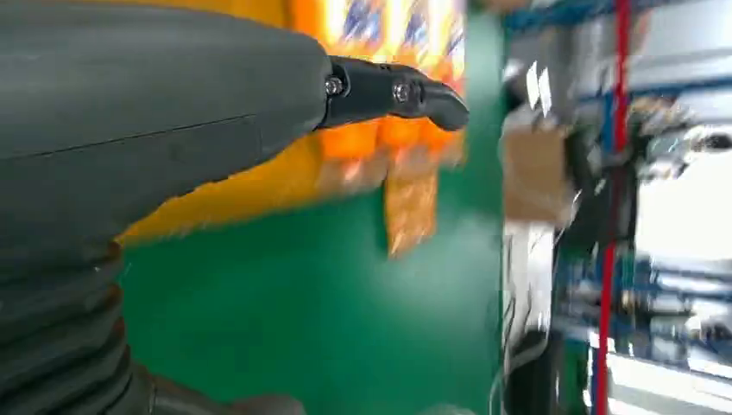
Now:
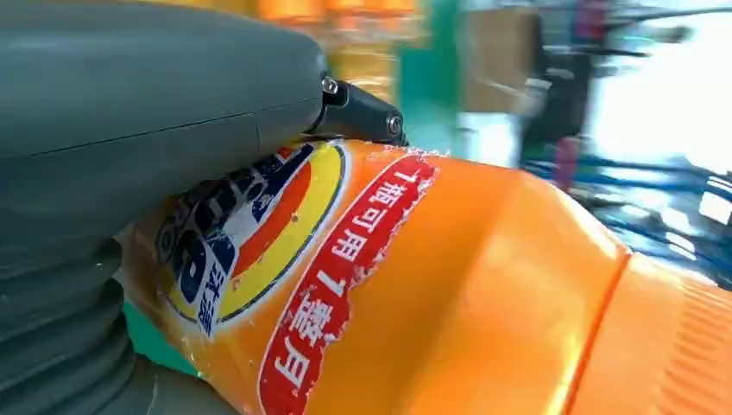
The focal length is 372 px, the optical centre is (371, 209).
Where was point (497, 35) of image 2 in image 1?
[540, 152]
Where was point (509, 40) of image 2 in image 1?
[552, 158]
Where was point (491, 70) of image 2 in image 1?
[533, 184]
